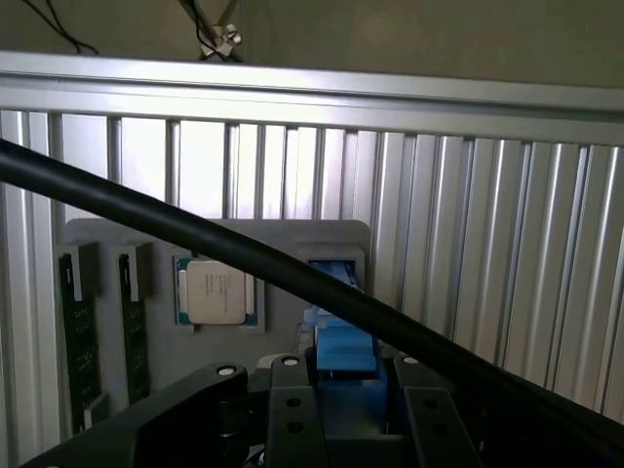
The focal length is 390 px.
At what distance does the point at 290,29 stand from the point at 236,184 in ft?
3.061

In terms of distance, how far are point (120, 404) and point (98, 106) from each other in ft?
0.672

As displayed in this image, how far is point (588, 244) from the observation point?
269 mm

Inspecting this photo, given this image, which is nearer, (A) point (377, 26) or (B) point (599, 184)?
(B) point (599, 184)

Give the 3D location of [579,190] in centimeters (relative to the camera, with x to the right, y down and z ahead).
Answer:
(18.7, -3.3, 26.5)

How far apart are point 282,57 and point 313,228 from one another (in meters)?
0.917

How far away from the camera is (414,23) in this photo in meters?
1.045

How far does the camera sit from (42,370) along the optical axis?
0.275m

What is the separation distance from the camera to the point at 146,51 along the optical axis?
103.3 centimetres

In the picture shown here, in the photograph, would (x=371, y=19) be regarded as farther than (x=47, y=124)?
Yes

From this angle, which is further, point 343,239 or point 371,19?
point 371,19

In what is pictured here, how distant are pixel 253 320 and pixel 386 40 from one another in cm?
102.0

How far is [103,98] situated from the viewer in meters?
0.251

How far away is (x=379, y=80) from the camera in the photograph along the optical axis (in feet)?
0.832

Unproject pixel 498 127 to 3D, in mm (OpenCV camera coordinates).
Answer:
(127, -75, 258)

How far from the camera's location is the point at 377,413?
10.7cm

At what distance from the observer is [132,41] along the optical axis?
1030 mm
